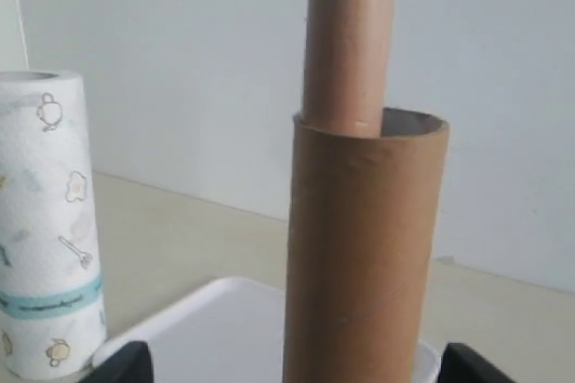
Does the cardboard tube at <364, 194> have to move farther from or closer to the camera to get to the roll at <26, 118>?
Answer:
farther
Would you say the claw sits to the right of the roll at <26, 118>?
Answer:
yes
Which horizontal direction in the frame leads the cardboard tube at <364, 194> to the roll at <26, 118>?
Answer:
left
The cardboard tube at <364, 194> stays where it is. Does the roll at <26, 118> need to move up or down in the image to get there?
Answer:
down
